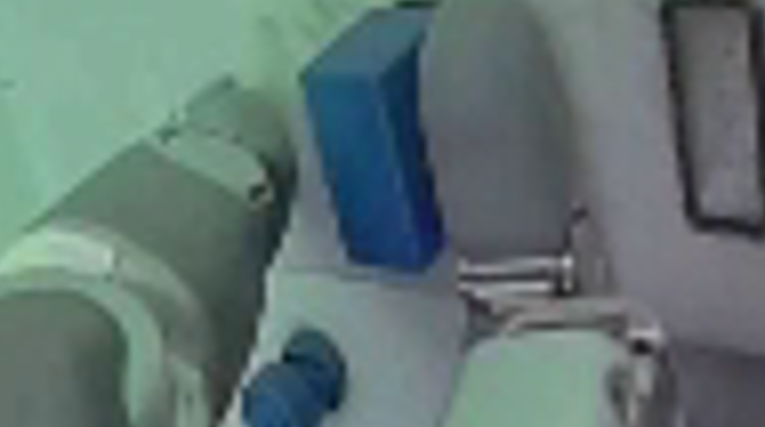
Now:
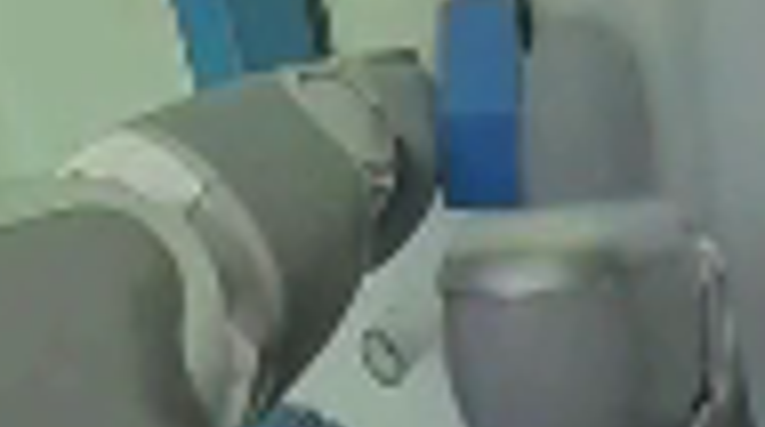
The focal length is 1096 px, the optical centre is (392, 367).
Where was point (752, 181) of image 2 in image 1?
out of view
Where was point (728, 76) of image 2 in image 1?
out of view
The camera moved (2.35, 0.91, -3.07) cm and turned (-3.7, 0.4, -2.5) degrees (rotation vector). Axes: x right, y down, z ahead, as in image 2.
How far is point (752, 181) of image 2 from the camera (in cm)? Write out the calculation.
Match in image 1: out of view, so can't triangulate
Depth ≈ 14.3 cm
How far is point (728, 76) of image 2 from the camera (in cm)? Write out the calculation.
Match in image 1: out of view, so can't triangulate
Depth ≈ 13.8 cm
